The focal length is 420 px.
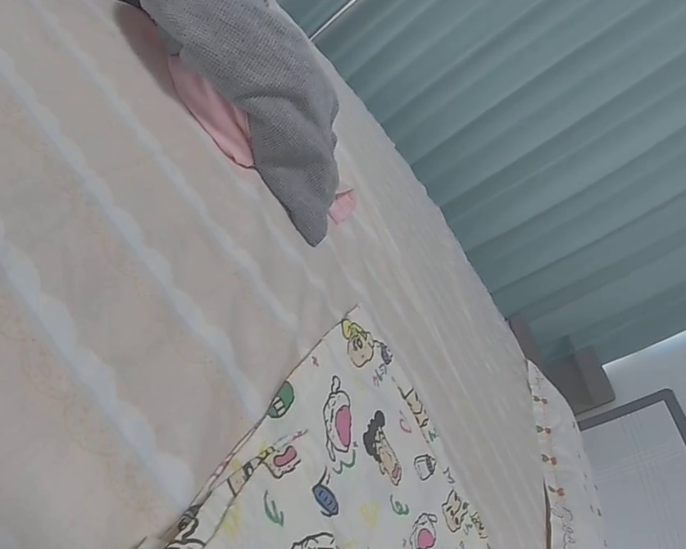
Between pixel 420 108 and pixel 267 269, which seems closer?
pixel 267 269

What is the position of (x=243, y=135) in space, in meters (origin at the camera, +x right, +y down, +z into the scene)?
(-0.081, -0.126, 0.375)

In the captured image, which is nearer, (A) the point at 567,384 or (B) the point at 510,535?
(B) the point at 510,535

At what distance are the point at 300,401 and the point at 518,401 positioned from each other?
0.883 meters

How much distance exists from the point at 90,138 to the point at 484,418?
0.652 meters

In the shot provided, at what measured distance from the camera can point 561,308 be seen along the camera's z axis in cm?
174.1

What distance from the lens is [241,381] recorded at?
22.6 centimetres

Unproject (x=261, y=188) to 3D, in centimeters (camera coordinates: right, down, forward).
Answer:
(-6.9, -7.8, 38.5)

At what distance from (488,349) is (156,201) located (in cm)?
85.6

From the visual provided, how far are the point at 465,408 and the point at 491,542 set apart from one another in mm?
181

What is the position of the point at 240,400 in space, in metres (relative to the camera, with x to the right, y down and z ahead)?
(-0.053, 0.067, 0.218)

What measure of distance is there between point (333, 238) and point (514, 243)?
4.483 ft

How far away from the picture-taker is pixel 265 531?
168 mm

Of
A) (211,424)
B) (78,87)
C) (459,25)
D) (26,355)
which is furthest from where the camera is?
(459,25)

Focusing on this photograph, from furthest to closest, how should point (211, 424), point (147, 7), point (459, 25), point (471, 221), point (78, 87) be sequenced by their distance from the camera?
point (471, 221), point (459, 25), point (147, 7), point (78, 87), point (211, 424)

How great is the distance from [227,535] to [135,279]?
5.26 inches

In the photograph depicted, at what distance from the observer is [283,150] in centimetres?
38.5

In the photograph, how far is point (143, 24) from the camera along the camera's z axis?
0.395 metres

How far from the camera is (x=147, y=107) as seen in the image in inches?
12.08

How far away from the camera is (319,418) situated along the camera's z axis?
272mm

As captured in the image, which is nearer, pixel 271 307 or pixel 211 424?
pixel 211 424

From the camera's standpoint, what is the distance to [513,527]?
1.906 ft

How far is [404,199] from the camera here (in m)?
0.938
